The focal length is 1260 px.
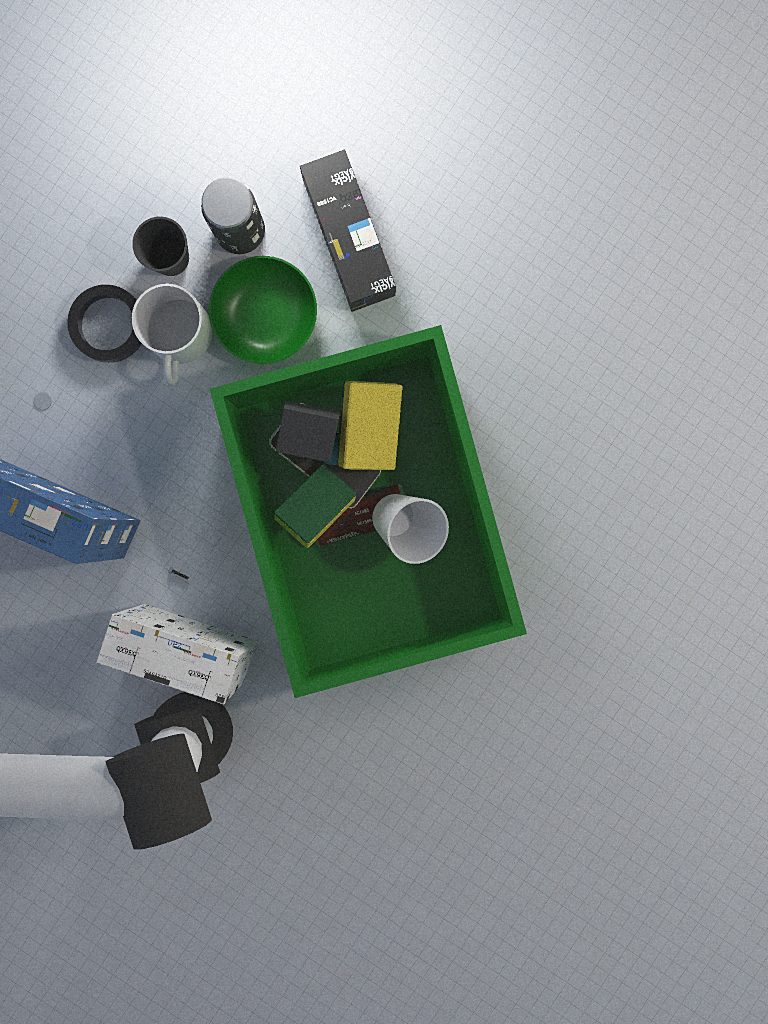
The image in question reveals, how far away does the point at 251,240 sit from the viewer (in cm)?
169.0

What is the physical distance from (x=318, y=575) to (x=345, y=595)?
4.6 cm

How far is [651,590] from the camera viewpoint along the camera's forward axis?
1741 mm

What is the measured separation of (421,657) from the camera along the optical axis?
1.57m

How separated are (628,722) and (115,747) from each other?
70.8 centimetres

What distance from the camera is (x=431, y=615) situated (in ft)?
5.70

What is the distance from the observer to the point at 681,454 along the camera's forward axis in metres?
1.74

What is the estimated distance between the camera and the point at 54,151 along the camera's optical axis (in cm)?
174.9

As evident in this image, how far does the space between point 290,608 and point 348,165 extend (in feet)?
1.96

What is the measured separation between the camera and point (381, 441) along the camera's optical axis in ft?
5.30

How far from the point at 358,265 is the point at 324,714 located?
2.007 feet

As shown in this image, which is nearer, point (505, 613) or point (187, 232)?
point (505, 613)

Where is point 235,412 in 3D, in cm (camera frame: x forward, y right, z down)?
(168.2, -19.8, -13.3)

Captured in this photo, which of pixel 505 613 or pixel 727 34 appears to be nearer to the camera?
pixel 505 613

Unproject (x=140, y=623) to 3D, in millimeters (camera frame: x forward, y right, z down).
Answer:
(1533, -296, 135)

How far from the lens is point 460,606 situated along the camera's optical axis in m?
1.74
